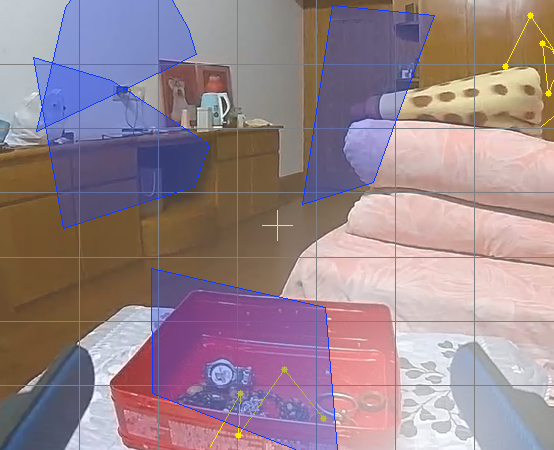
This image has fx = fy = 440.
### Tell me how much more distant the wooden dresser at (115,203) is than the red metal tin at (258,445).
by 159.6 cm

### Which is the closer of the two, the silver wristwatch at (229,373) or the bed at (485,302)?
Looks like the silver wristwatch.

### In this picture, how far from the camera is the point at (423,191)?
The point at (423,191) sits about 106.1 cm away.

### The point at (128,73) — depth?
Estimated at 240.6 cm.

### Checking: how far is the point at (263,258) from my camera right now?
Somewhere near 226.3 cm.

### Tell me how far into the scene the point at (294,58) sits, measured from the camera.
Estimated at 406.1 cm.

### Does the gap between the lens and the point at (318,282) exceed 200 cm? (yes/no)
no

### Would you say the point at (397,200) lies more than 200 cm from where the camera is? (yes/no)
no

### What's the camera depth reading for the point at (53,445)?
About 8.2 cm from the camera.

